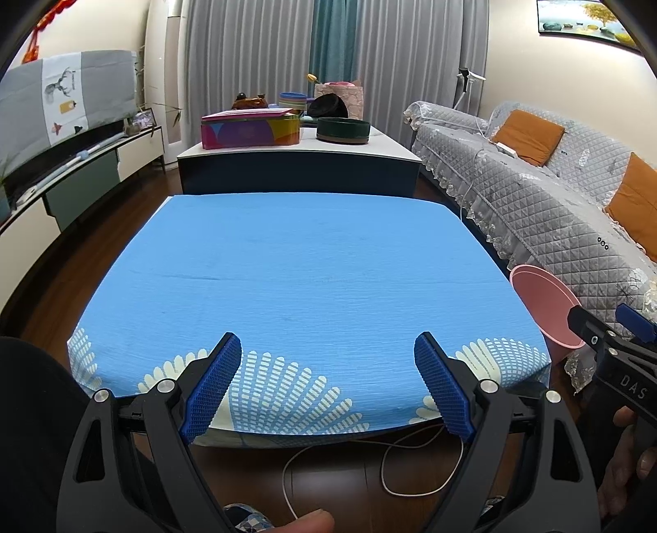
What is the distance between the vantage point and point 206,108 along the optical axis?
1.822 m

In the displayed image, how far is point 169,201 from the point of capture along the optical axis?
0.497 m

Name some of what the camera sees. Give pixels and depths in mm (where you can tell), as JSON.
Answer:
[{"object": "low cabinet", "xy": [77, 176]}, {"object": "blue cloth", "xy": [308, 283], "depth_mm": 334}]

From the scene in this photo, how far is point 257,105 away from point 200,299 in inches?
22.12

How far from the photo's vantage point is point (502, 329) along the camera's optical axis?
0.284 metres

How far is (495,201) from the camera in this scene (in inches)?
35.13

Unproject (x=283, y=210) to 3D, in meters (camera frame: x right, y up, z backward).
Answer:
(-0.090, 0.113, -0.489)

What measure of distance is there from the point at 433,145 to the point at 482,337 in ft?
5.021

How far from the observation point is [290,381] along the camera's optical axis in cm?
22.3

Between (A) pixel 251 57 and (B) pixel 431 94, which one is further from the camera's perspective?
(B) pixel 431 94

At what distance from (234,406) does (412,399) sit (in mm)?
173

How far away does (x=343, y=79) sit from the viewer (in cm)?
176.6

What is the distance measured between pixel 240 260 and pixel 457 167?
127.1cm

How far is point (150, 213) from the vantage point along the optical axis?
1.164 meters

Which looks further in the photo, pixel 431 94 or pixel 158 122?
pixel 431 94

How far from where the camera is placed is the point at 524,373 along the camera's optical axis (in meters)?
0.231

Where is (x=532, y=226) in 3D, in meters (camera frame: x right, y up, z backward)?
(0.729, 0.148, -0.680)

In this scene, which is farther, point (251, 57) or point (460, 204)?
point (251, 57)
